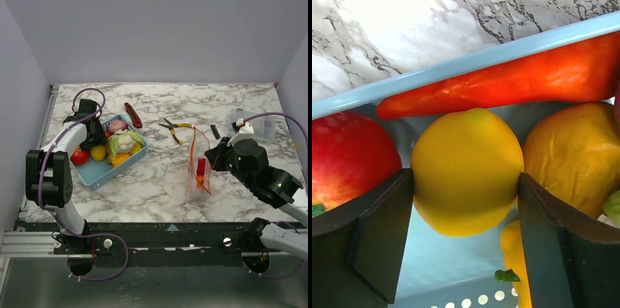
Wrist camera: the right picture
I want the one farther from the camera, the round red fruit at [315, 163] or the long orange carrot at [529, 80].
the long orange carrot

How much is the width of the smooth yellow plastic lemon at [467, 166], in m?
0.056 m

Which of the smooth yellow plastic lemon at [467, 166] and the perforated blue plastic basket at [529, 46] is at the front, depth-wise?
the perforated blue plastic basket

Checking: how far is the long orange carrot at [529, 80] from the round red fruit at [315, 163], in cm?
10.8 cm

